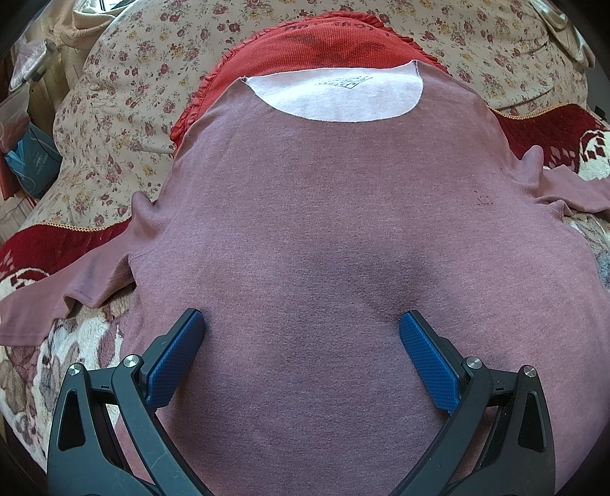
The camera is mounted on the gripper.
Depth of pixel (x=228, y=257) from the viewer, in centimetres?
13.3 centimetres

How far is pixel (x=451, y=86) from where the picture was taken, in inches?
6.7 inches

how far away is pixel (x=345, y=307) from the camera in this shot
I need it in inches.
4.4 inches

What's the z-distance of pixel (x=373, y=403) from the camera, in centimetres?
8.1 centimetres

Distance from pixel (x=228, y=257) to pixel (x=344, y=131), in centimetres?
12.4 centimetres

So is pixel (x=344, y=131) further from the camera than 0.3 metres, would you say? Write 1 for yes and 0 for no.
0

